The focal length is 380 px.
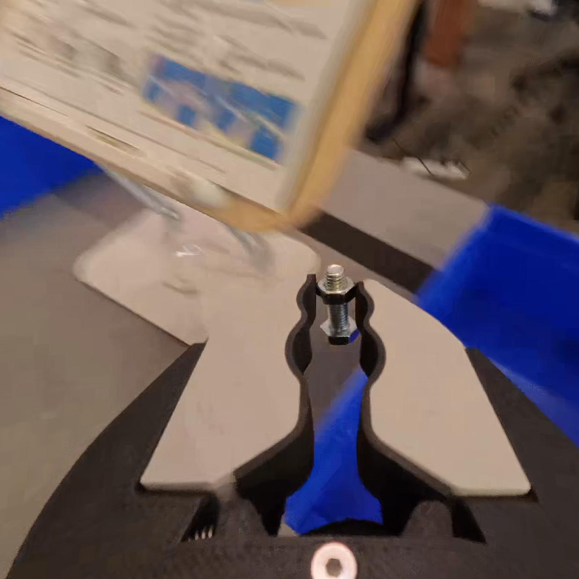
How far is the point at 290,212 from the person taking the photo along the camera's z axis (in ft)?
0.744

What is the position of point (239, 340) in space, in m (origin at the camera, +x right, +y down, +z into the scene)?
(-0.012, 0.013, 0.098)

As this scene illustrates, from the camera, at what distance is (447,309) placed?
357 millimetres

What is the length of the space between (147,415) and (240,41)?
236 mm

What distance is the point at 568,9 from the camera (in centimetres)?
297.9

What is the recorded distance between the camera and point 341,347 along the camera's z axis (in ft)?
1.170

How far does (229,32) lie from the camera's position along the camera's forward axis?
0.796 ft

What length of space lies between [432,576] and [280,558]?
20 millimetres

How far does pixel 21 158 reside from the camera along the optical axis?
49.6 cm

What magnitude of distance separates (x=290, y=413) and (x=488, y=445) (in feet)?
0.126

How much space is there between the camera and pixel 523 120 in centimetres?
198.1

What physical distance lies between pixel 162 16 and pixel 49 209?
34.2 cm

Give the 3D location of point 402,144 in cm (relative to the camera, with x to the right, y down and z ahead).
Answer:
(59.9, -73.8, 190.9)

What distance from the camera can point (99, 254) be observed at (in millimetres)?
458

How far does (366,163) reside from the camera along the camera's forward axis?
1.785 ft

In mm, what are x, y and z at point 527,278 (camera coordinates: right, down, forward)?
(224, -10, 328)
